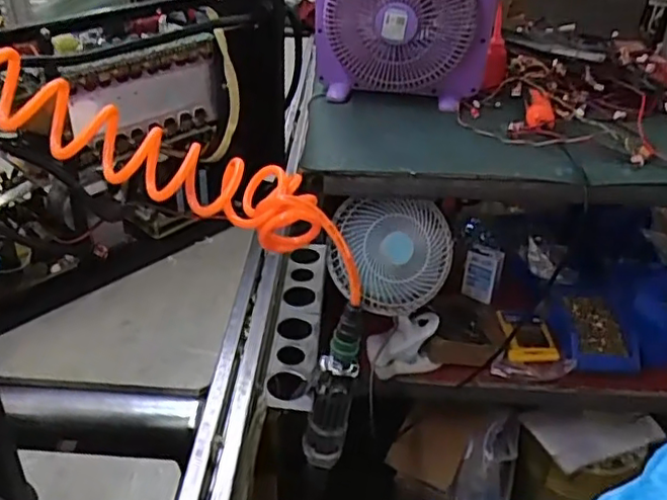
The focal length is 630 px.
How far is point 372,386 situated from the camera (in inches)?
45.78

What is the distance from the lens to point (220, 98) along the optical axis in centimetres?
78.3

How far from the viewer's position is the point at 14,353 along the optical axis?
622 millimetres

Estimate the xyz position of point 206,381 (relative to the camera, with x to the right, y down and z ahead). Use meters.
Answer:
(-0.123, 0.127, 0.616)

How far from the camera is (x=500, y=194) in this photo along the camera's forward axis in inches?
38.90

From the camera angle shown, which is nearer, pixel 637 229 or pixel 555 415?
pixel 555 415

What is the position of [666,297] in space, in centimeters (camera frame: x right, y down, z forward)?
(58.8, 8.1, 118.0)

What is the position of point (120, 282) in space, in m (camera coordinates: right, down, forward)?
(-0.246, 0.038, 0.719)

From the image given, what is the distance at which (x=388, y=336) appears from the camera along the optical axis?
45.66 inches

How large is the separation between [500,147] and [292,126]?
1.185ft

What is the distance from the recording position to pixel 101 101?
0.68 m

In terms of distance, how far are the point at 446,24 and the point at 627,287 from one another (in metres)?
0.57

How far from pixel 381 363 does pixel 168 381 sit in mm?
593

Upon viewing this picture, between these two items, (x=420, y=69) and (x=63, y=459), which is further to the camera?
(x=420, y=69)

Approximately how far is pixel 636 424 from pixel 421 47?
2.674 ft

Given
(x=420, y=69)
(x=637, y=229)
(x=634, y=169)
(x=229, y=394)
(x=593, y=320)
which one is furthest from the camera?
(x=637, y=229)

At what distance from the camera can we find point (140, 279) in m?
0.73

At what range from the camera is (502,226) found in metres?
1.50

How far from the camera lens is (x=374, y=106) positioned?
113.0 centimetres

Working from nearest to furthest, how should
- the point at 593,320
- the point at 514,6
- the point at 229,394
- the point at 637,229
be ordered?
the point at 229,394 → the point at 593,320 → the point at 637,229 → the point at 514,6

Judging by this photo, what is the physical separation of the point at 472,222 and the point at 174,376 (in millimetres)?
980

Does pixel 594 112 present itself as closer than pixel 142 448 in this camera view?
No

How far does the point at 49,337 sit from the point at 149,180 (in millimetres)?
235
